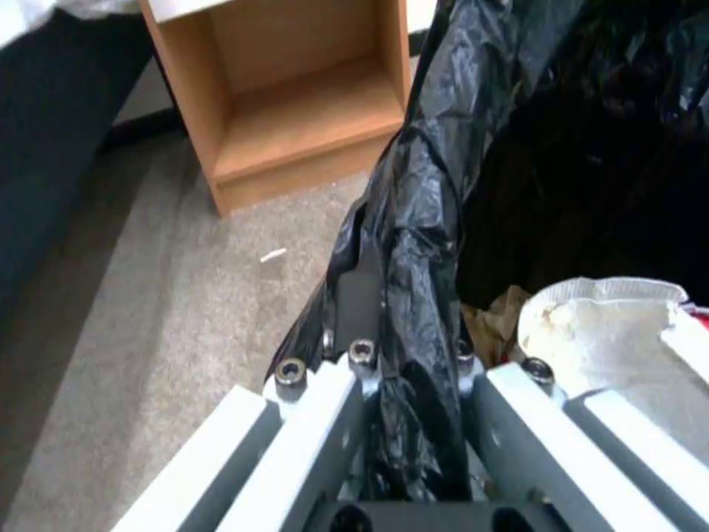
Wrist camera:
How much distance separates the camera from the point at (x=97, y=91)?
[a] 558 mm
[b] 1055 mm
a
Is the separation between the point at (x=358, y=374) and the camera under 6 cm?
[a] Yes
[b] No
b
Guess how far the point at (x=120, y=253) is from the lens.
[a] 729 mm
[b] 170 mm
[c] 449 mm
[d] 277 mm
a
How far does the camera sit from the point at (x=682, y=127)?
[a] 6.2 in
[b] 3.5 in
a
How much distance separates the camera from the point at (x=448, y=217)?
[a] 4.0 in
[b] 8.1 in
a
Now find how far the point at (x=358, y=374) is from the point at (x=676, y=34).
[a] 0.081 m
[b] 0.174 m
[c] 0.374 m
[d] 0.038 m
b
